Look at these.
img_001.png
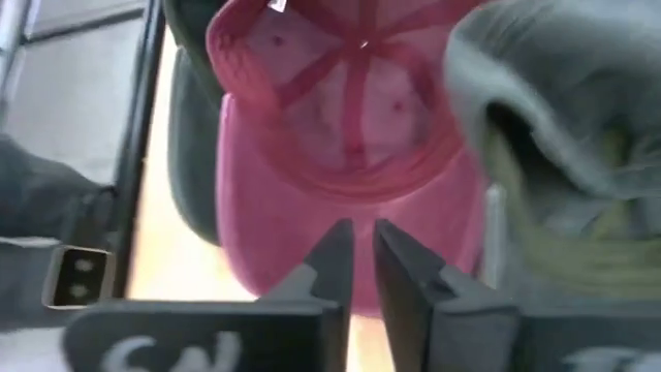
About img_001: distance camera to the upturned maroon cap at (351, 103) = 24.7 cm.
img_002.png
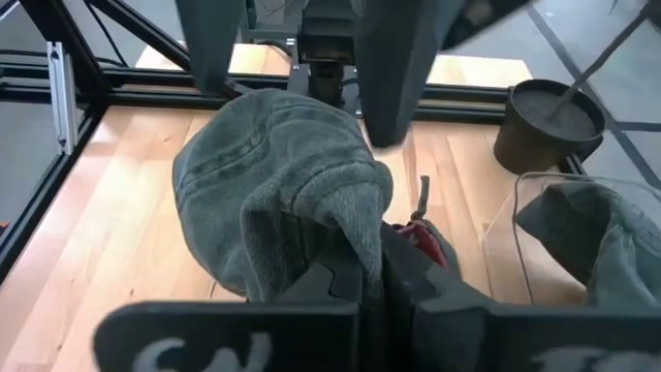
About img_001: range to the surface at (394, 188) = 21.5 cm.
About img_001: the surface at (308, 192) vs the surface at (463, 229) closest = The surface at (463, 229).
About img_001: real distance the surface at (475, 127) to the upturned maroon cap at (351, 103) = 12.5 cm.
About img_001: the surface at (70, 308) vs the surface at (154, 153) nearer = The surface at (70, 308).
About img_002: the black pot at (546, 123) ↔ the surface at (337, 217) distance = 45.7 cm.
